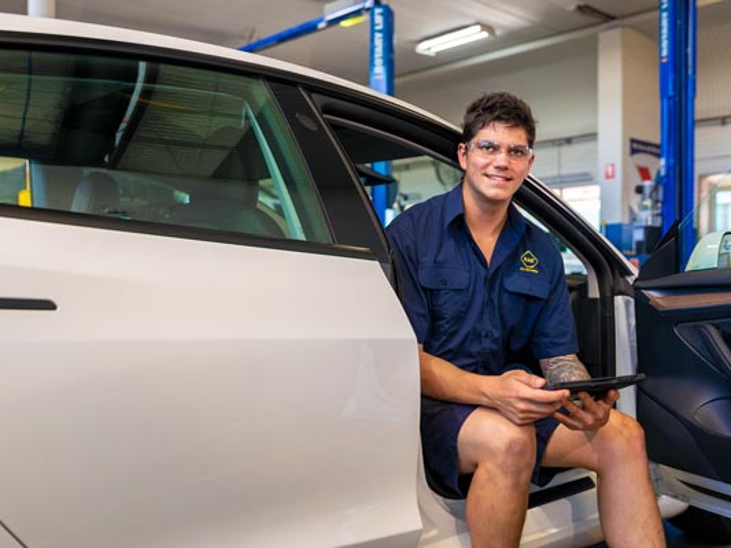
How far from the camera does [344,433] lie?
1.25 m

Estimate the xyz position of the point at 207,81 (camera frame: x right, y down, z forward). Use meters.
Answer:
(-0.31, -0.37, 1.41)

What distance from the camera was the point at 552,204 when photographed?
199cm

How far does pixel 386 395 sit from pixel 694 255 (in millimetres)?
966

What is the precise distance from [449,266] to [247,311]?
0.69 m

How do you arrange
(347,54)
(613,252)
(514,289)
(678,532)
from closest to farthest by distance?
(514,289) < (613,252) < (678,532) < (347,54)

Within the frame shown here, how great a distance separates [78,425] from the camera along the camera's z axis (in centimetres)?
102

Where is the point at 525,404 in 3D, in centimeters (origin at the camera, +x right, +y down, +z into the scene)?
(33, 27, 147)

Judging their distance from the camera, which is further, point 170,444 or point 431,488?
point 431,488

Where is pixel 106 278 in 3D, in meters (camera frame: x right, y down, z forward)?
(-0.38, 0.01, 1.07)

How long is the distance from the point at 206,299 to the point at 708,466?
4.06 feet

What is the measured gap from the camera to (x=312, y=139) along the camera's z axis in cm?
146

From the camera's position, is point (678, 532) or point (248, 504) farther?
point (678, 532)

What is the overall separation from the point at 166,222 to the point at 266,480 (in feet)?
1.51

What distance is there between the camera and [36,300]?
1006 millimetres

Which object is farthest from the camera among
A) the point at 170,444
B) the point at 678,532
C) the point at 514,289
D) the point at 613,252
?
the point at 678,532

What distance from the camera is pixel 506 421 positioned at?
59.7 inches

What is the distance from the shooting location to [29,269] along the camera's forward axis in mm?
1013

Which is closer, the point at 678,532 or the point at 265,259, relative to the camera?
the point at 265,259

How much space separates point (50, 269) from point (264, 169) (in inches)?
20.3

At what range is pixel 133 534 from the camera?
108cm

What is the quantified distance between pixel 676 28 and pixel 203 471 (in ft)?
16.6

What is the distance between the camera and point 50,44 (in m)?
1.22
